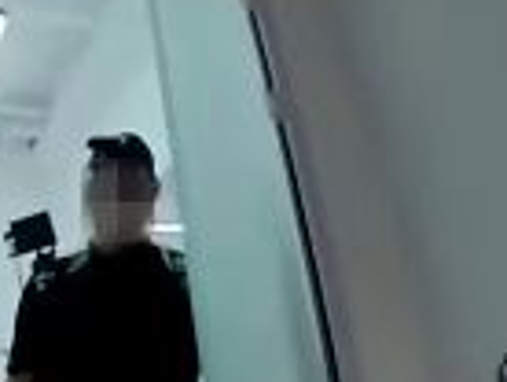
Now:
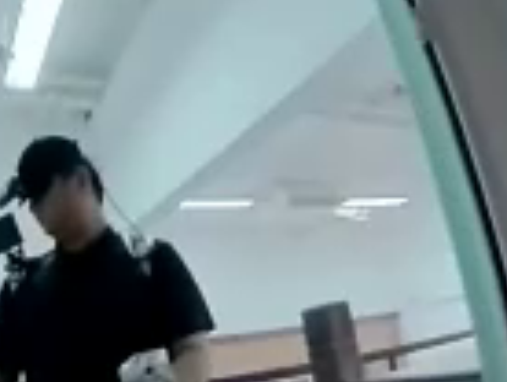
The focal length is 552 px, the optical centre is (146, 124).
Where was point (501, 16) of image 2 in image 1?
[361, 93]
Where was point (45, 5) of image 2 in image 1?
out of view
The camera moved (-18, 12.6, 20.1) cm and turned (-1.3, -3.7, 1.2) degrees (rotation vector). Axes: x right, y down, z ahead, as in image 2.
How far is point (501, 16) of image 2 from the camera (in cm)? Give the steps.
Same point in image 1: (361, 93)
Lens distortion: too large to triangulate
Depth by eye ≈ 115.6 cm
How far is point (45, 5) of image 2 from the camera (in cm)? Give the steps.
Same point in image 1: out of view, so can't triangulate
Depth by eye ≈ 253.2 cm
